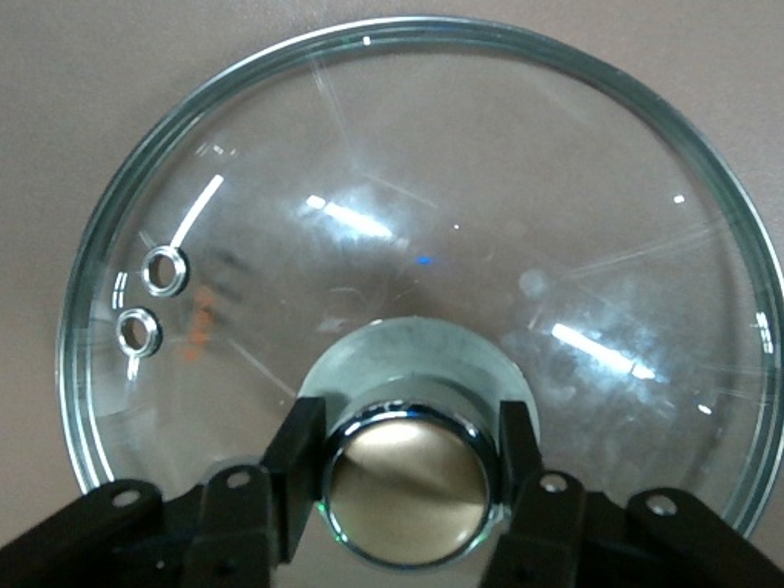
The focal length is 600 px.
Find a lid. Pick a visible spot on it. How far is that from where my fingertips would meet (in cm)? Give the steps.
Where the fingertips would meet: at (410, 452), depth ≈ 16.4 cm
Lid: at (465, 174), depth ≈ 19.2 cm
Forward = object depth − fingertip depth = 19.2 − 16.4 = 2.8 cm
Right of the fingertips ≈ 1.6 cm
Down from the fingertips ≈ -7.9 cm
Distance = √(forward² + right² + down²) = √(2.8² + 1.6² + (-7.9)²) = 8.5 cm
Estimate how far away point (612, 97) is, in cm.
18.9
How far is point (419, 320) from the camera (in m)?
0.169
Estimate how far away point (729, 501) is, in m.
0.202
